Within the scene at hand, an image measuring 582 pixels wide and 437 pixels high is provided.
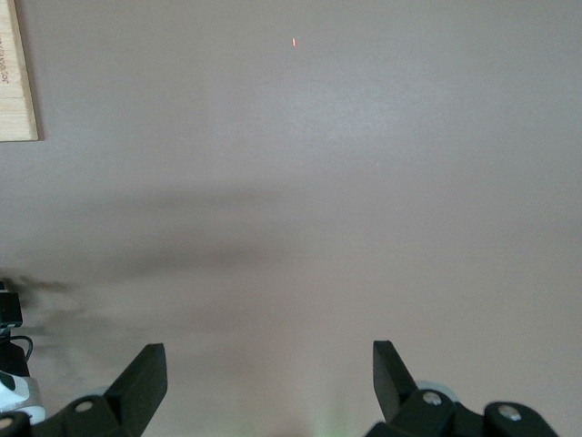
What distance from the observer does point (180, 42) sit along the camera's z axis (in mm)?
541

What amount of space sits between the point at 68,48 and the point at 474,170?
0.677 metres

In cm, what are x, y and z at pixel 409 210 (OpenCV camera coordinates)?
(19.7, -1.6, 59.6)

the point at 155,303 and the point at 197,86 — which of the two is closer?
the point at 197,86

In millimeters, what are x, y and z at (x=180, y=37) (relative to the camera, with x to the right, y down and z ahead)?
(-174, -281, 540)

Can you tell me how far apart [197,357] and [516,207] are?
62.4cm

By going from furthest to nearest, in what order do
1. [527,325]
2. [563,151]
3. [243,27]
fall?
[527,325] > [563,151] > [243,27]

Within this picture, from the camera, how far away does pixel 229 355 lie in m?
0.646

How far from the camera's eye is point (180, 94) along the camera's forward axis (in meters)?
0.556

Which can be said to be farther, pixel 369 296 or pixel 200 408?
pixel 200 408

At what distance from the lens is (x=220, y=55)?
545mm

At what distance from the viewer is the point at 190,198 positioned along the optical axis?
0.589 metres

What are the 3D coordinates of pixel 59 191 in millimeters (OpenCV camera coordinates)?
(-391, -47, 584)

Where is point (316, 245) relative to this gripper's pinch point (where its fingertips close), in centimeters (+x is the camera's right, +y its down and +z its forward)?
(5.1, -1.6, 44.3)

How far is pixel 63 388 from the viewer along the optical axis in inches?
25.83

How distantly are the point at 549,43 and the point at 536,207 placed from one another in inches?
10.22

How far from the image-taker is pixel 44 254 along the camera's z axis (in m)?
0.605

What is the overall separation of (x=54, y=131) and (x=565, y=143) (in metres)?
0.837

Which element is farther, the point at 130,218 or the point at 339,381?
the point at 339,381

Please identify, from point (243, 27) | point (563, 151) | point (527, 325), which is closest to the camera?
point (243, 27)

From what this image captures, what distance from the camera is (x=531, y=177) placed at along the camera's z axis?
0.587 m

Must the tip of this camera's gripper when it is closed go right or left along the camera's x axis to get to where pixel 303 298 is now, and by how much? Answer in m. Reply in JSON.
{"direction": "right", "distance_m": 0.028}

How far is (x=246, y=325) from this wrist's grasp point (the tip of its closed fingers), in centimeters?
49.4

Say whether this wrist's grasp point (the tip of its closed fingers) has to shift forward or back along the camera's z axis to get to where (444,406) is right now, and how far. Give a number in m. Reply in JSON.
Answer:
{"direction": "back", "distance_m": 0.064}

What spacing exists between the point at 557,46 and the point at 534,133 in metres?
0.132

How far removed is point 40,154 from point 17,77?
116mm

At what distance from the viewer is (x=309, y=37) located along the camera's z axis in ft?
1.775
